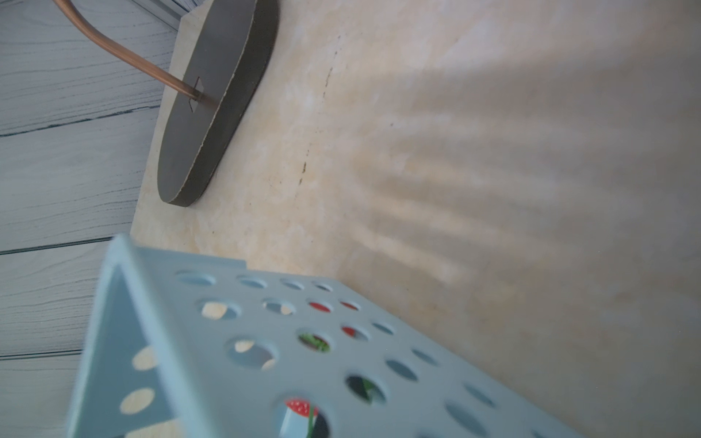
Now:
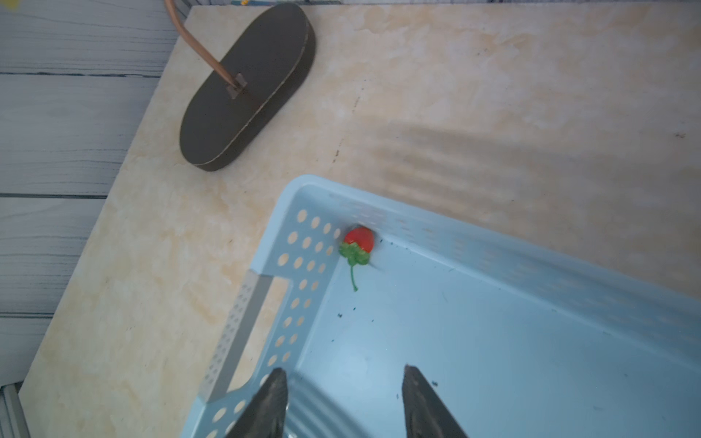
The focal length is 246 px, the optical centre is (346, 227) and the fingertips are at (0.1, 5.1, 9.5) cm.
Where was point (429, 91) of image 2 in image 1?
[446, 21]
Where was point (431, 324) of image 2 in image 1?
out of view
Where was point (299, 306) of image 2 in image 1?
out of view
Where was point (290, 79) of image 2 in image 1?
[243, 68]
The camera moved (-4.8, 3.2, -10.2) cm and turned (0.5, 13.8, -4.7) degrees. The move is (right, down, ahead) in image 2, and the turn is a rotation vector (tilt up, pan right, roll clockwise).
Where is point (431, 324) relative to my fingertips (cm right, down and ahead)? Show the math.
Same point in image 1: out of view, so can't triangulate
Depth ≈ 17.6 cm
Right of the camera ≈ 6.1 cm
Down from the camera ≈ 6.5 cm
Offset = (right, down, depth) - fingertips = (6.1, 6.5, 17.6) - (0.1, 5.1, 9.5) = (6.0, 1.4, 8.1) cm
Would the fingertips close on that exact spot? no
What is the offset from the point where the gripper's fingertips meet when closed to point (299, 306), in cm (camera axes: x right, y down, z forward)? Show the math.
Same point in image 1: out of view, so can't triangulate
Depth ≈ 18.8 cm
Right of the camera ≈ -3.6 cm
Down from the camera ≈ 5.6 cm
Offset = (right, down, depth) - fingertips = (-3.6, 5.6, 18.8) - (0.1, 5.1, 9.5) = (-3.7, 0.5, 9.3) cm
Would the fingertips close on that exact spot? no
